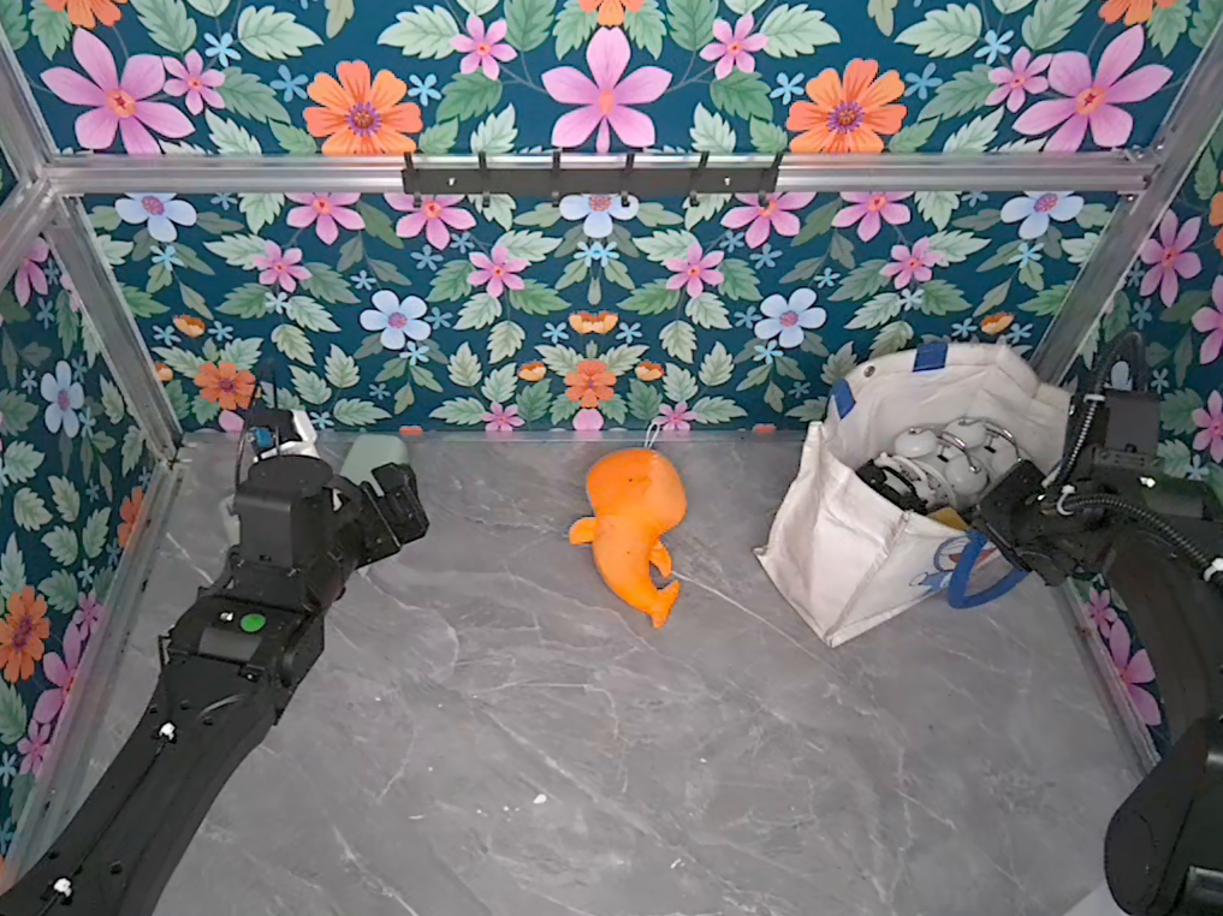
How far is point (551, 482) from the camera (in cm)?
118.9
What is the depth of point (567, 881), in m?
0.861
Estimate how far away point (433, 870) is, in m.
0.870
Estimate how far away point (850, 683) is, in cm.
99.3
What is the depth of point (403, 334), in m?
1.144
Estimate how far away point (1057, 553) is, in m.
0.740
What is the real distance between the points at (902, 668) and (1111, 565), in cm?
42.4
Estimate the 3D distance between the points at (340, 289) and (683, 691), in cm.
63.6
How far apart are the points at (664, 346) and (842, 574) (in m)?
0.398
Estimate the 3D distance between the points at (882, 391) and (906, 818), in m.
0.469
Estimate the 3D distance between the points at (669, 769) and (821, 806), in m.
0.158
